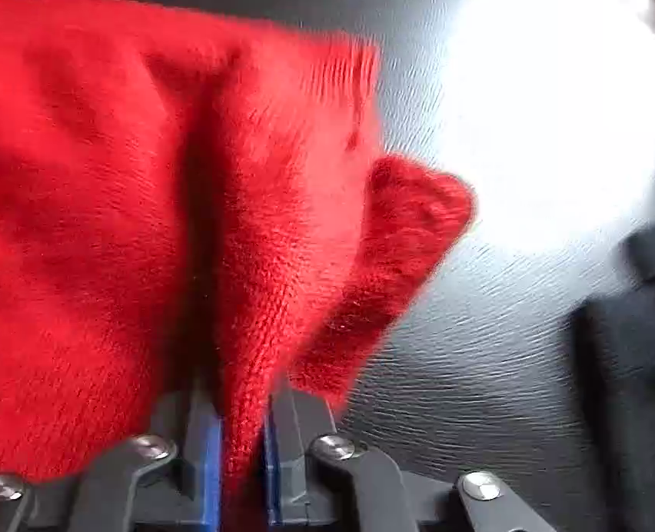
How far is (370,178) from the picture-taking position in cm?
15.3

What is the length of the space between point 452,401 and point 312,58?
135mm

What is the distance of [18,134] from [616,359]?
0.780 ft

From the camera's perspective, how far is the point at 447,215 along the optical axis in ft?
0.49

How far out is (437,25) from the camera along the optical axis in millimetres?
235

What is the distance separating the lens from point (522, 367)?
0.17m

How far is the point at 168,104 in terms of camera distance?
14.5cm

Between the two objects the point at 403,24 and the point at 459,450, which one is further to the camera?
the point at 403,24

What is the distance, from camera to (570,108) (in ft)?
0.75

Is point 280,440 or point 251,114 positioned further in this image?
point 251,114

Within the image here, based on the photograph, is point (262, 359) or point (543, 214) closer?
point (262, 359)

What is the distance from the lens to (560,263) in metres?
0.19

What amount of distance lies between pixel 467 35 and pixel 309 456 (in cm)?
23.8

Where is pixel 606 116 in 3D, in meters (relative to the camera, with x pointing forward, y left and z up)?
(0.233, -0.168, 0.081)

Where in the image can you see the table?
(491, 320)

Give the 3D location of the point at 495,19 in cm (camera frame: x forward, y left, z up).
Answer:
(24.8, -10.9, 14.4)

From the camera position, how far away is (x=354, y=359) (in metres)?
0.14

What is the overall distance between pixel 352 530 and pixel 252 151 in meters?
0.10
